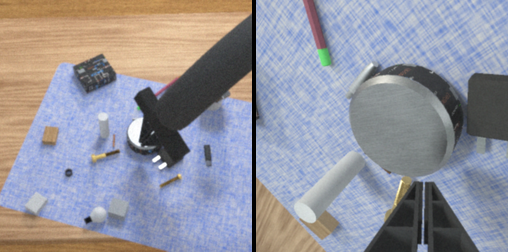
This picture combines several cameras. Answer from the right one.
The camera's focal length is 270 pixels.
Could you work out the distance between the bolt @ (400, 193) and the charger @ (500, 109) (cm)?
13.1 cm.
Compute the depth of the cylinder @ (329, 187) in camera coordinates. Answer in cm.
24.4 cm.
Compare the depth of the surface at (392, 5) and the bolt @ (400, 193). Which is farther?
The bolt @ (400, 193).
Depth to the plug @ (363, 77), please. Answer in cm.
22.1 cm.
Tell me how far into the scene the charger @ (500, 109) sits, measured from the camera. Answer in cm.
17.0 cm.
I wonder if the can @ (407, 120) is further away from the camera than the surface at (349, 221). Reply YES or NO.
NO.
